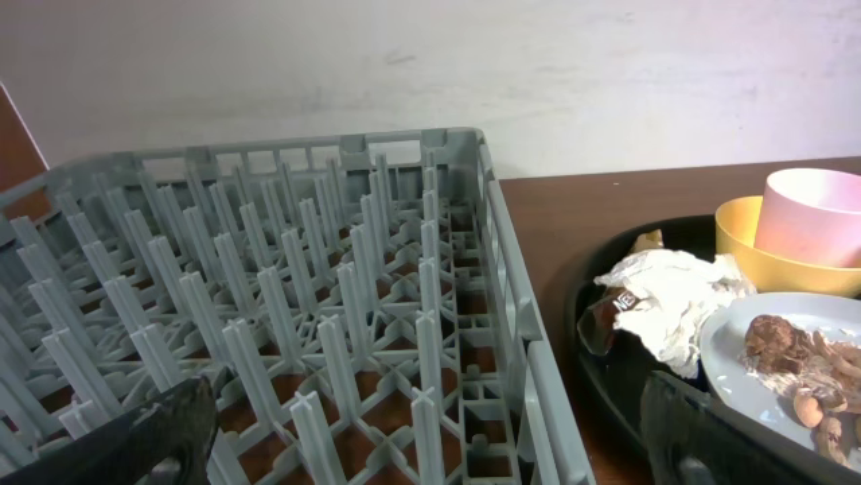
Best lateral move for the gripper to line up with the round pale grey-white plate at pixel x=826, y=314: right.
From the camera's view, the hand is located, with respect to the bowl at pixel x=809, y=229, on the left.
